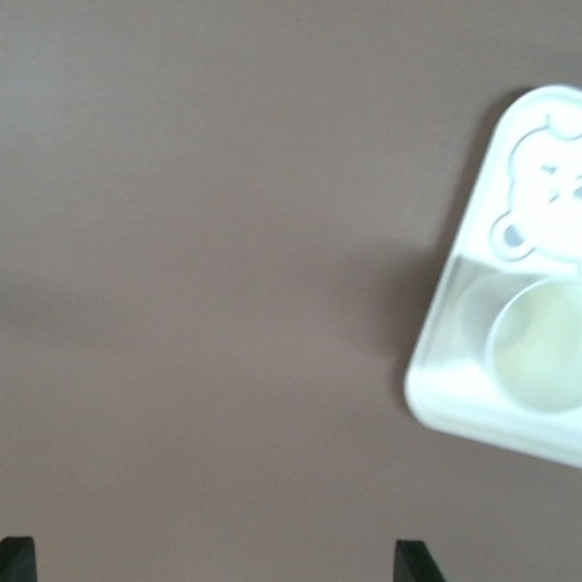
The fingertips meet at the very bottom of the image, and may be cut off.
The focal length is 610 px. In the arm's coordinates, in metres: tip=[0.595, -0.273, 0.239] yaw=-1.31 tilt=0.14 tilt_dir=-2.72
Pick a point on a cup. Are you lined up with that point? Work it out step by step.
Cup: pixel (549, 336)
Going straight down, the gripper lands at: (228, 356)
Error right in the picture ≈ 0.210 m
Error up in the picture ≈ 0.010 m
Picture right, in the arm's axes = (cos(yaw), sin(yaw)) = (cos(-1.31), sin(-1.31)) = (0.258, -0.966)
Picture up, in the arm's axes = (-sin(yaw), cos(yaw)) = (0.966, 0.258)
Move = error right × picture right + error up × picture up = 0.210 × (0.258, -0.966) + 0.010 × (0.966, 0.258) = (0.064, -0.200) m
Goal = tip + move = (0.595, -0.273) + (0.064, -0.200) = (0.659, -0.473) m
Distance to move = √(0.064² + (-0.200)²) = 0.210 m
Lined up (within 0.02 m)? 0.210 ≥ 0.02, so no
